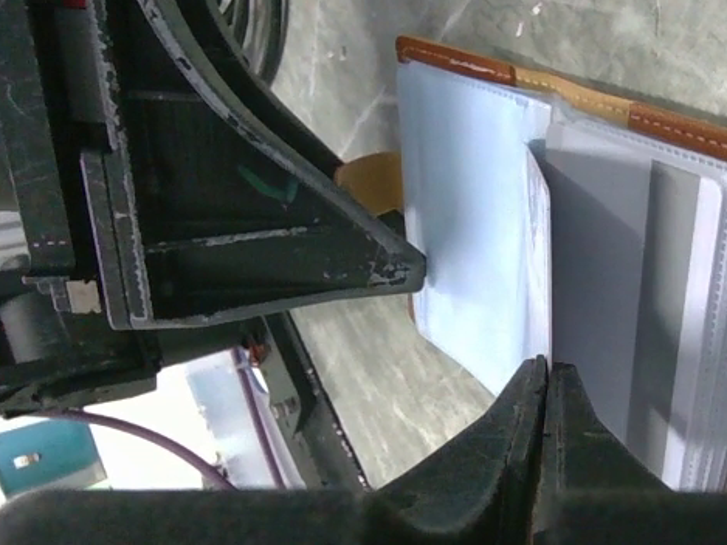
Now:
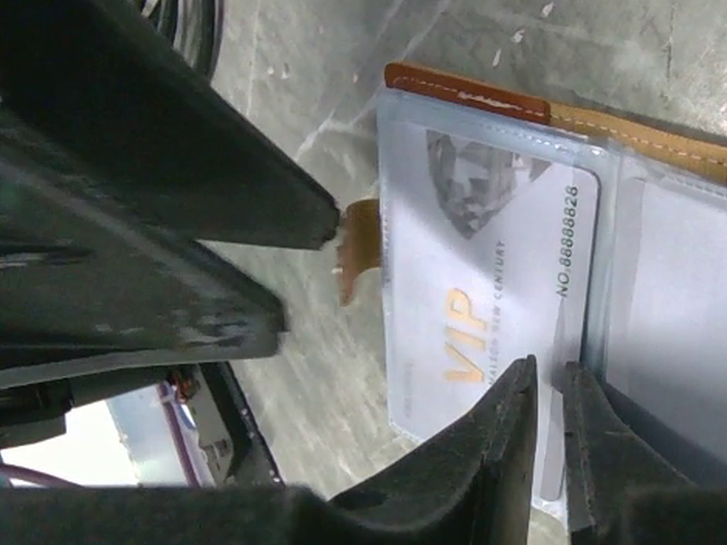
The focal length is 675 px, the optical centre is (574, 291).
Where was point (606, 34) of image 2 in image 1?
[607, 3]
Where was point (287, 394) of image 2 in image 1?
[348, 350]
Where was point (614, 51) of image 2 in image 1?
[614, 17]
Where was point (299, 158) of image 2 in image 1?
[356, 131]
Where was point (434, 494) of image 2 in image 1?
on the gripper
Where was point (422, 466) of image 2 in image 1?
on the gripper
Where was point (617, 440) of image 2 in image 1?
on the gripper
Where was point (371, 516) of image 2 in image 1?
on the gripper
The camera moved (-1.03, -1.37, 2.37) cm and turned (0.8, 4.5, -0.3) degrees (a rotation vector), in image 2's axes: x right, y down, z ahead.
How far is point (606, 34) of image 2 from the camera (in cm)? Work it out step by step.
Same point in image 1: (607, 3)
Lens distortion: small
With the camera's turn undone = (607, 3) rotated by (-0.8, -4.5, 0.3) degrees = (555, 14)
Parallax in x = 555 - 606 = -51 px
Pixels from centre = 555 - 574 = -19 px
Depth = (focal length * move right - pixels from centre * move ahead) / parallax = (675 * (-1.03) - (-19) * 2.37) / (-51) = (-695.25 - (-45.03)) / (-51) = -650.22 / (-51) = 12.7 cm
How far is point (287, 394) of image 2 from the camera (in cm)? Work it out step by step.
Same point in image 1: (348, 350)
Lens distortion: small
With the camera's turn undone = (348, 350) rotated by (-0.8, -4.5, 0.3) degrees = (287, 360)
Parallax in y = 360 - 394 = -34 px
Pixels from centre = 360 - 291 = 69 px
Depth = (focal length * move down - pixels from centre * move ahead) / parallax = (675 * (-1.37) - 69 * 2.37) / (-34) = (-924.75 - 163.53) / (-34) = -1088.28 / (-34) = 32.0 cm
